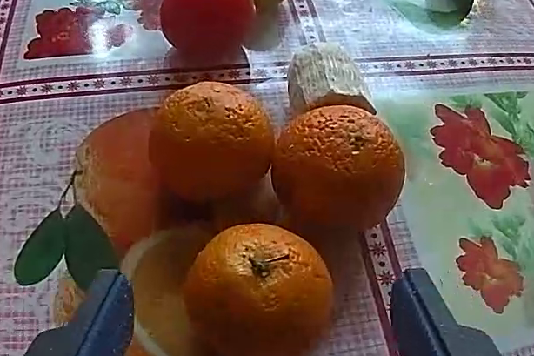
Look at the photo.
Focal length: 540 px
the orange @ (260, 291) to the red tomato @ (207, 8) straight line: 10.1 centimeters
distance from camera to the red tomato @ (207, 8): 17.5 centimeters
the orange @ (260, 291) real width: 3.3 centimeters
